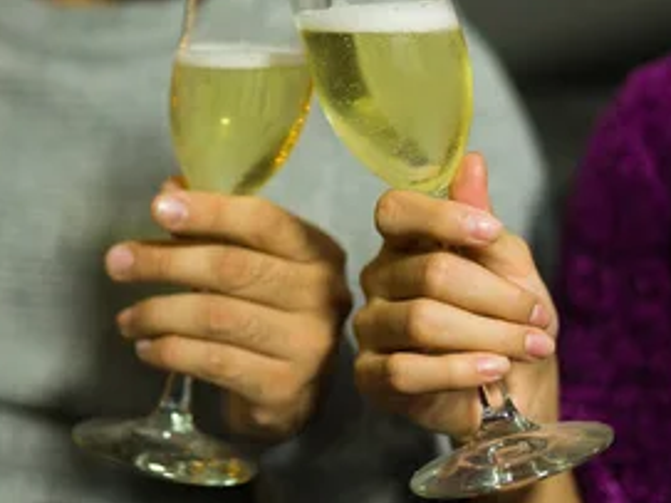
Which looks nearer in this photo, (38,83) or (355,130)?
(355,130)

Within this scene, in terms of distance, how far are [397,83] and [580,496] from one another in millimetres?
414

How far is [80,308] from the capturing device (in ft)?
4.33

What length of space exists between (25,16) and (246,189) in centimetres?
55

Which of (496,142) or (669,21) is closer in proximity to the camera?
(496,142)

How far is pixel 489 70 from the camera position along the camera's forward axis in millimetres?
1350

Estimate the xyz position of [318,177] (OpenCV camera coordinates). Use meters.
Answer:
(-0.02, -0.07, 1.27)

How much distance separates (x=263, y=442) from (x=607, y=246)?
34cm

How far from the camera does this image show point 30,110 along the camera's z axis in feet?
4.56

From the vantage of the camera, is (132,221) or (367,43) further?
(132,221)

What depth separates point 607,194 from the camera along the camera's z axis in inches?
47.3

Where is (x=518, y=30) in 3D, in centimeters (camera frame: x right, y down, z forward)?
(21, -26, 166)

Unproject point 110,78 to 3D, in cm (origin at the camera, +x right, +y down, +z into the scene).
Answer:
(-22, -17, 138)

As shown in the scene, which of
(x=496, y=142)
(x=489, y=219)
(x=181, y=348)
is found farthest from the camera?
(x=496, y=142)

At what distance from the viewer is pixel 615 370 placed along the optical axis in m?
1.16

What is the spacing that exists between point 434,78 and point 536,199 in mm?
520

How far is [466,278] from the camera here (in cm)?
83

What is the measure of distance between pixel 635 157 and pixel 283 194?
30cm

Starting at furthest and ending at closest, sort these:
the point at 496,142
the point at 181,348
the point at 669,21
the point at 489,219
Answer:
the point at 669,21, the point at 496,142, the point at 181,348, the point at 489,219

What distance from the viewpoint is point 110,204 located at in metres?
1.33

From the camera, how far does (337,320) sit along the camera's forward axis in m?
1.01

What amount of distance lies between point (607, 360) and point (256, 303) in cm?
34

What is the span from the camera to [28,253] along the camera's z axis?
4.39 ft
